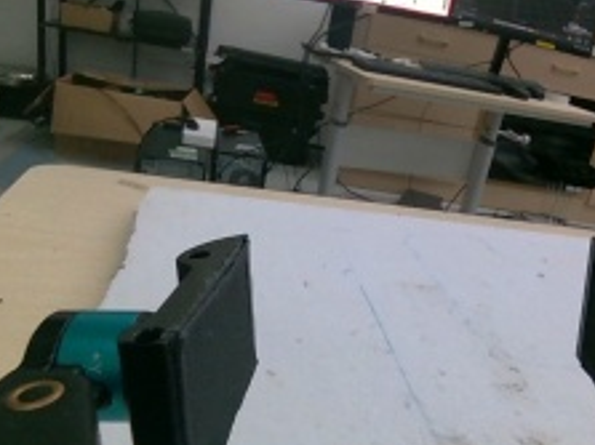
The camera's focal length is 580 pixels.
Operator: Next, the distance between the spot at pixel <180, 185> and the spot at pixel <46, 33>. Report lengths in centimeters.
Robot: Around 288.4 cm.
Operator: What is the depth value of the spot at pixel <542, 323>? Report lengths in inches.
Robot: Around 12.9 in.
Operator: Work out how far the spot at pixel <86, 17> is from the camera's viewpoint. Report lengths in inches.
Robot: Around 113.2 in.
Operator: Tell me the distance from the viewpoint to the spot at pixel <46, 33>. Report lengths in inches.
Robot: Around 118.3 in.
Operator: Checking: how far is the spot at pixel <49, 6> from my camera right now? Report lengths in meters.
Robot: Around 3.047 m.
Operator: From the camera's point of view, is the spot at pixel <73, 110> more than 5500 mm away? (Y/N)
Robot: N.
